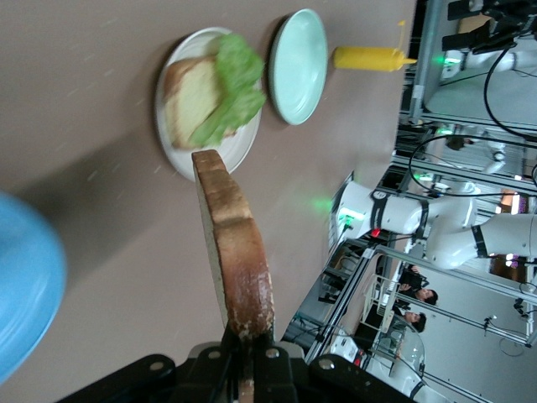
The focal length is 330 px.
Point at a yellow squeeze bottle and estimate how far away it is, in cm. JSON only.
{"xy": [367, 58], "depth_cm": 73.3}
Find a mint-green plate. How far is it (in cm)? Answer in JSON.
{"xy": [299, 67], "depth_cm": 64.1}
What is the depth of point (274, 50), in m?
0.542
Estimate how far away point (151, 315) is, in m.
0.475
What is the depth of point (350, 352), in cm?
180.9
